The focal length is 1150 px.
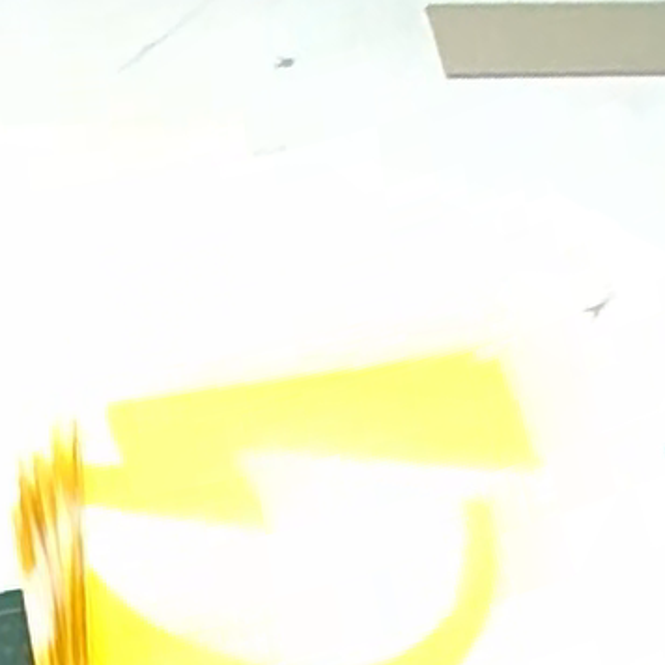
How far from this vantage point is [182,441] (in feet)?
1.221

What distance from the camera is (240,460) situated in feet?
1.187

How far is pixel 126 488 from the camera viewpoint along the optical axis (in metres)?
0.359

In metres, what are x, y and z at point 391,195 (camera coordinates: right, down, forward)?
(0.039, -0.092, 0.770)

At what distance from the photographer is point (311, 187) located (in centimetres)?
80.6

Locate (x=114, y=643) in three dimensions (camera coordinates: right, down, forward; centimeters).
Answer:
(-6.1, 8.6, 31.7)

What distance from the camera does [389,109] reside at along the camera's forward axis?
0.708m

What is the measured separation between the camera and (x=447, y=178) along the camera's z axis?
746 mm

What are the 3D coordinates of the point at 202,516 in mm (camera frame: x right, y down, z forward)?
(-40, 56, 349)

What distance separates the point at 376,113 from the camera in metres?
0.712

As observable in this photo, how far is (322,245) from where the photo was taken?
0.850m

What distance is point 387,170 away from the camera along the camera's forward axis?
0.750 meters
